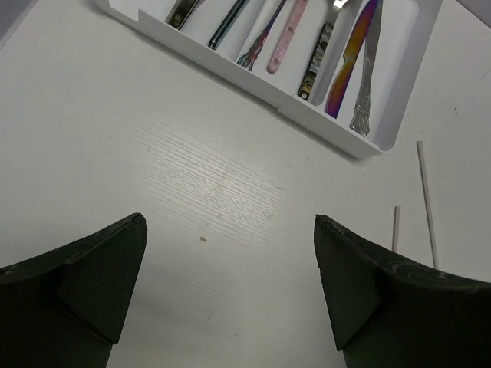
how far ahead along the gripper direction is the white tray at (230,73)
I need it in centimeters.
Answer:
21.5 cm
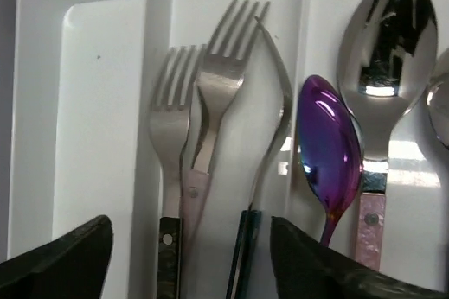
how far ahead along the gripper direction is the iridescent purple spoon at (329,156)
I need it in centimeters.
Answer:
3.0 cm
